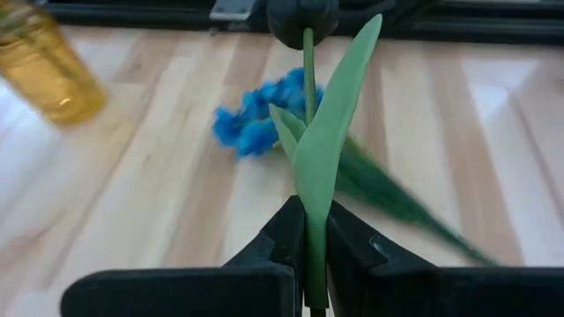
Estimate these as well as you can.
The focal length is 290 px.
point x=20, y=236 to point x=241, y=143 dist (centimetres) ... 19.2
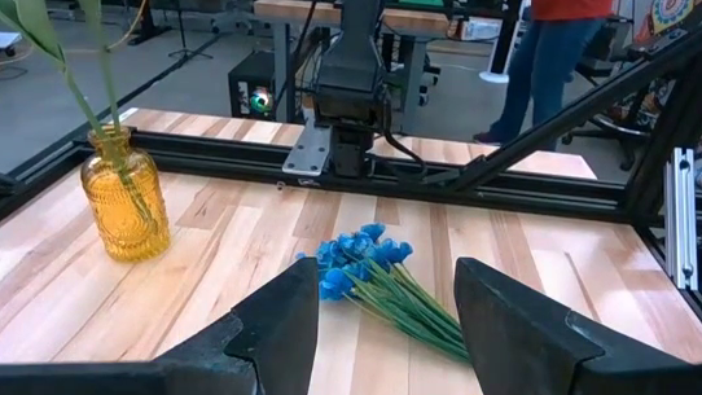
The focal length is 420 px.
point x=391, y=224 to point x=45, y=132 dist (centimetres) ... 283.7
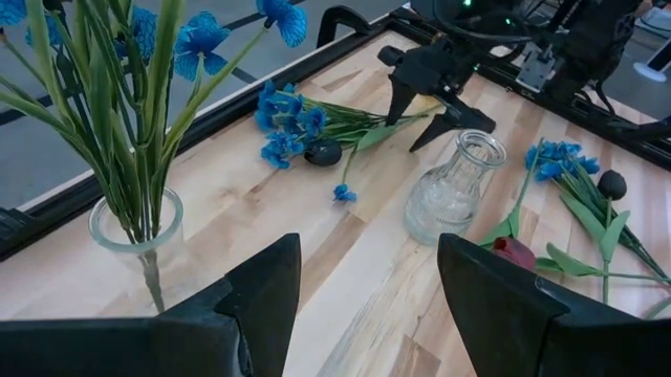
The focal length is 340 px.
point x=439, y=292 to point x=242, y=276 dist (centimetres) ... 32.8
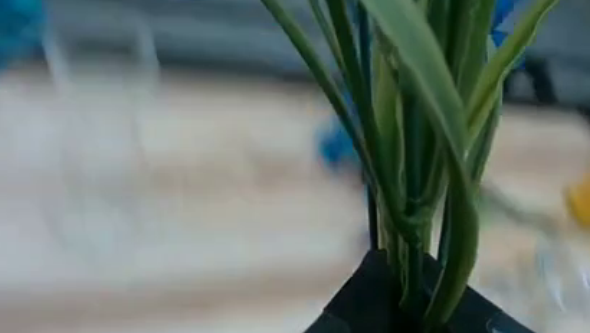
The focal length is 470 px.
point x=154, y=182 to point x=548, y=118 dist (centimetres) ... 54.9
